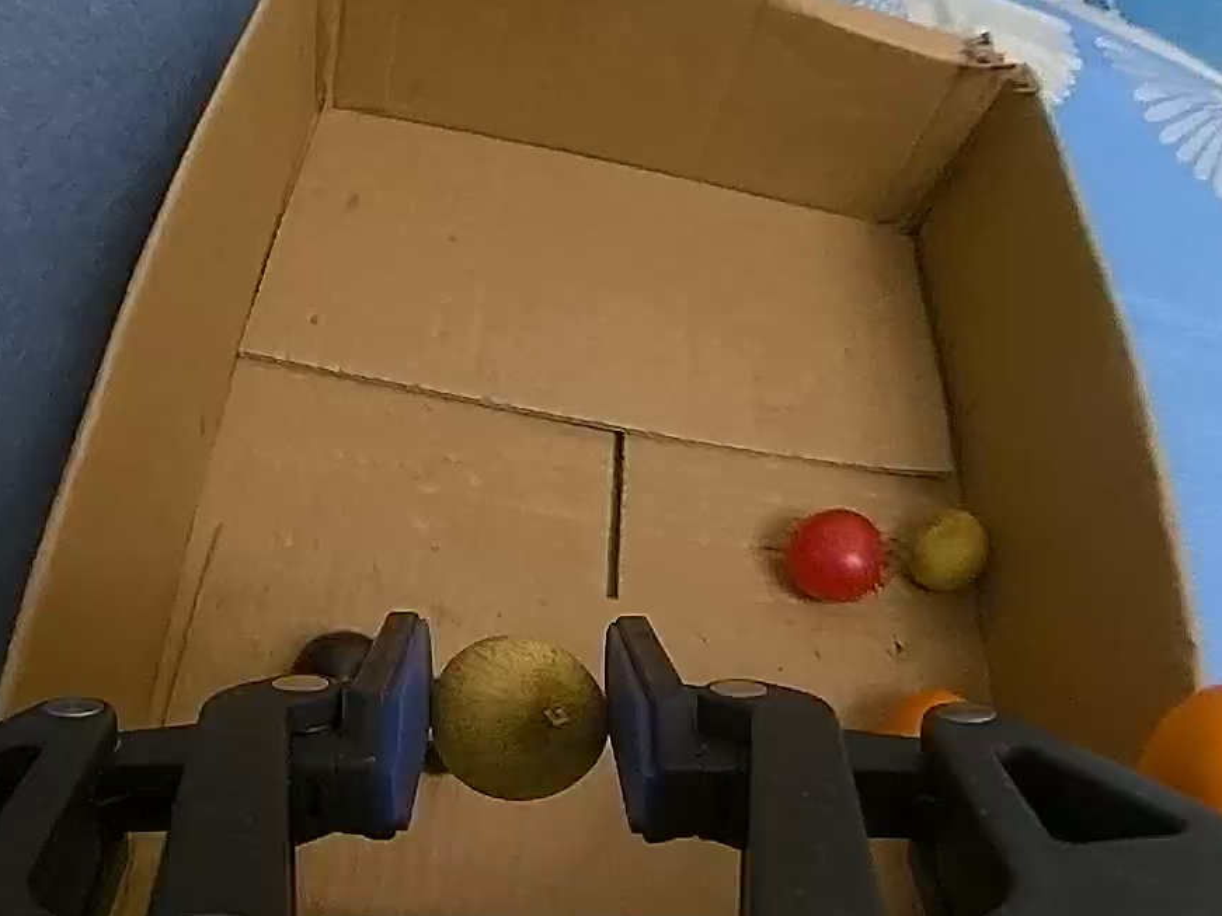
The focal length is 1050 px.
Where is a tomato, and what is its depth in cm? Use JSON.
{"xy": [836, 561], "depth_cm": 31.7}
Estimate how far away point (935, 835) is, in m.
0.08
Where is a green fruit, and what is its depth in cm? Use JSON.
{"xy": [518, 713], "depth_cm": 12.3}
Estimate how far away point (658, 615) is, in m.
0.32
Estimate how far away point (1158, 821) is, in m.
0.07
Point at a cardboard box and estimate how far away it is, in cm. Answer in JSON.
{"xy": [549, 270], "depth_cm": 38.9}
